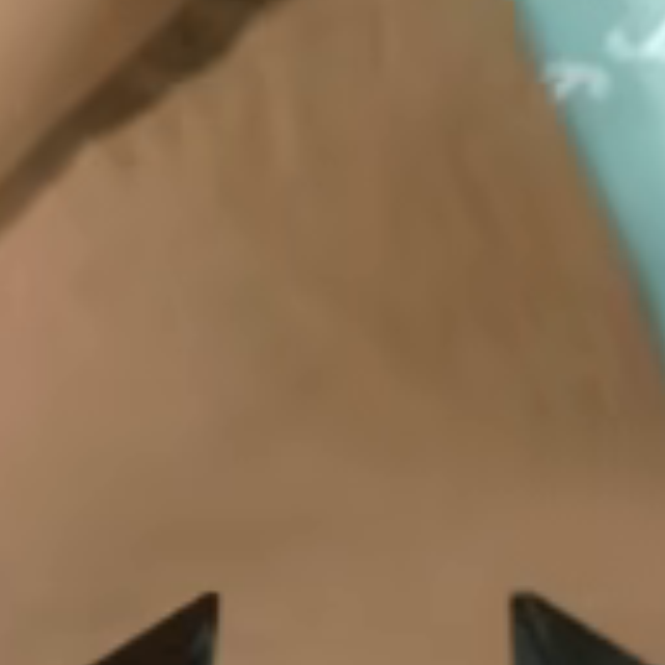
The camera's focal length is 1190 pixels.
(1) Report the depth value at the spot at (428,168). I need it in millimeters. Digits only.
Solution: 219
(2) Checking: how far is the spot at (574,652) from my camera right now in millimeters? Digits only.
Solution: 166
(3) Give the 3D distance separating the spot at (641,413) and the spot at (553,584). I need it in millimeters. Digits only.
Solution: 40
(4) In this picture, how far from the camera is the spot at (506,106) in millimeters? Digits only.
Solution: 209
